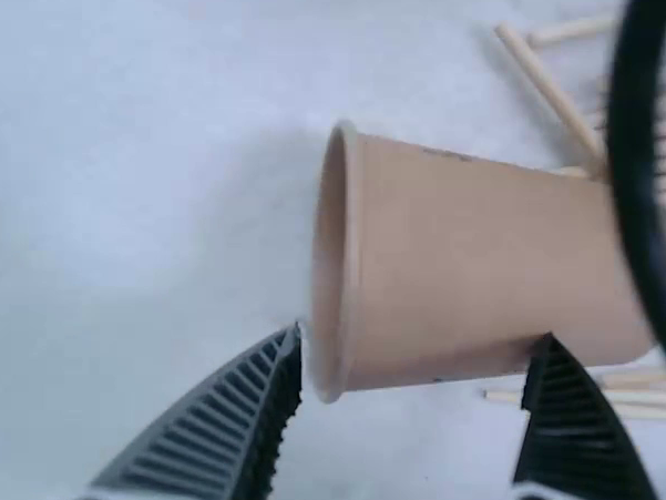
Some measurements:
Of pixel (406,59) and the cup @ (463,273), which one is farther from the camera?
pixel (406,59)

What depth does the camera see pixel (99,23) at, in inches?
5.4

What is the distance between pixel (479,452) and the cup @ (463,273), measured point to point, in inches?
5.1

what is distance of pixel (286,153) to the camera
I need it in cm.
15.4

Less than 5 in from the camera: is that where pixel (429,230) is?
Yes

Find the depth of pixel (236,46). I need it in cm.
14.0

